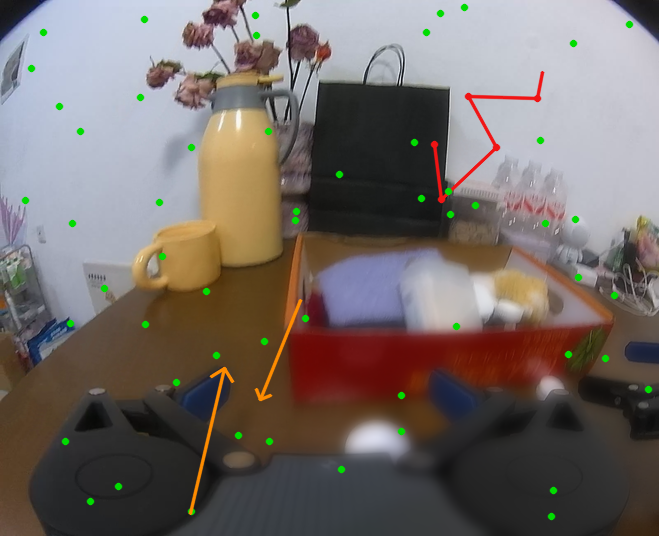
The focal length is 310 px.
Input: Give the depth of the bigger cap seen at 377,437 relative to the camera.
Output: 7.1 in
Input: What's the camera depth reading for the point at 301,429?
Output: 8.1 in
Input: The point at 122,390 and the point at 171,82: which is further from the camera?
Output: The point at 171,82
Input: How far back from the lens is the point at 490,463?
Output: 2.1 in
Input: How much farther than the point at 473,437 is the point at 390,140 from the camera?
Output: 16.9 in
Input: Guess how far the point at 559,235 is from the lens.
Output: 21.8 in
